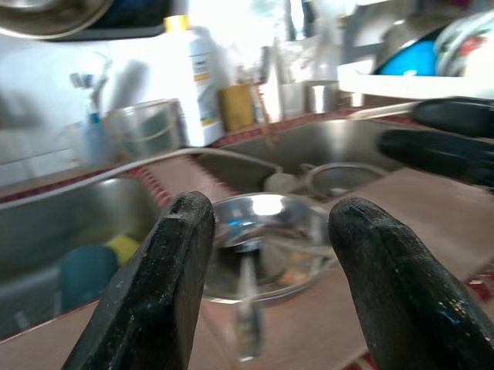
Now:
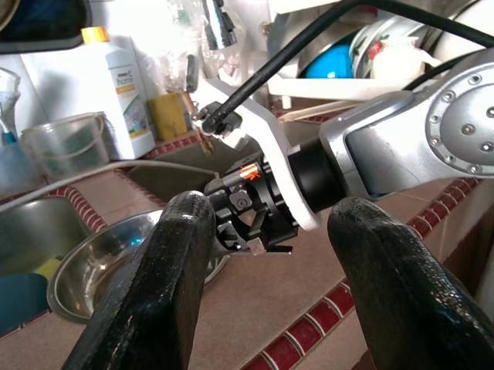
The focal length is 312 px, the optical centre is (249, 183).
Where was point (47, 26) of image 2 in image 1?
[136, 14]
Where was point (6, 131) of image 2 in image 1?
[94, 111]
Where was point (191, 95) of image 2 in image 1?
[260, 87]
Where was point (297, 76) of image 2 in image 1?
[372, 73]
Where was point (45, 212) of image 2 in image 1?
[119, 190]
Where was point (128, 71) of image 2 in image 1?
[206, 59]
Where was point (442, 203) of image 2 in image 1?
out of view
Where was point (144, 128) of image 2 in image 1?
[214, 117]
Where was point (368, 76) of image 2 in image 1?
[456, 74]
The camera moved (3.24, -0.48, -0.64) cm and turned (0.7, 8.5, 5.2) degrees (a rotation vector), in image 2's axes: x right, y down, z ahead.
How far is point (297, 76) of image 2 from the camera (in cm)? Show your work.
In image 1: (372, 73)
Lens distortion: small
Without the rotation = (372, 73) rotated by (-0.7, -8.5, -5.2) degrees = (311, 74)
Disparity in x = 311 - 297 = 14 px
Pixels from centre = 311 - 249 = 62 px
Depth = (focal length × move right - pixels from centre × move ahead) / disparity = (312 × 3.24 - 62 × (-0.64)) / 14 = (1010.88 - (-39.68)) / 14 = 1050.56 / 14 = 75.0 cm
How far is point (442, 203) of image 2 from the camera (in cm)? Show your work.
In image 1: out of view, so can't triangulate
Depth ≈ 31.2 cm
